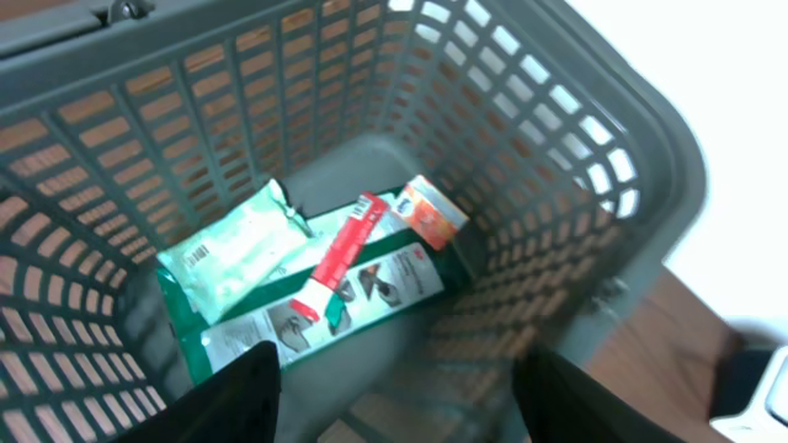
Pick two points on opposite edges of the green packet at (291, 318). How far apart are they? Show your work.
True span ≈ 29.4 cm
Edge pixels: (187, 364), (454, 248)
Apparent span = √((454 − 187)² + (364 − 248)²) = 291 px
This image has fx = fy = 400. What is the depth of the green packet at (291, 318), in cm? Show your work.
Distance = focal length × true span ÷ apparent span = 400 × 29.4 ÷ 291 = 40.4 cm
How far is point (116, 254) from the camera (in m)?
0.337
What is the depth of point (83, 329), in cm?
30.0
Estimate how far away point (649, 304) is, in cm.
55.6
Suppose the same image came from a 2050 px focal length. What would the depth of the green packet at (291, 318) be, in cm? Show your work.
Distance = focal length × true span ÷ apparent span = 2050 × 29.4 ÷ 291 = 207.1 cm
